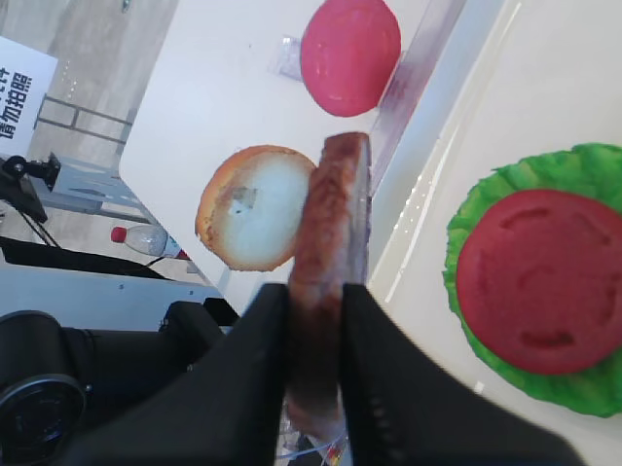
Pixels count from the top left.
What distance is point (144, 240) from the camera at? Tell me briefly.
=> Maybe 1134 millimeters.
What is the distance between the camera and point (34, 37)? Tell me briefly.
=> Looks like 3379 millimeters.
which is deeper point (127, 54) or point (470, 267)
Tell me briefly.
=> Probably point (127, 54).
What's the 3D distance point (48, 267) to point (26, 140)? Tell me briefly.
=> Just about 2525 millimeters.
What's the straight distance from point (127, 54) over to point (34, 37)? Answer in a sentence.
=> It's about 615 millimeters.
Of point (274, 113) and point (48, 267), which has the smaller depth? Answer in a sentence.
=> Point (274, 113) is closer.
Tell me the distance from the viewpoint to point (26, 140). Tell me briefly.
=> Looks like 3054 millimeters.
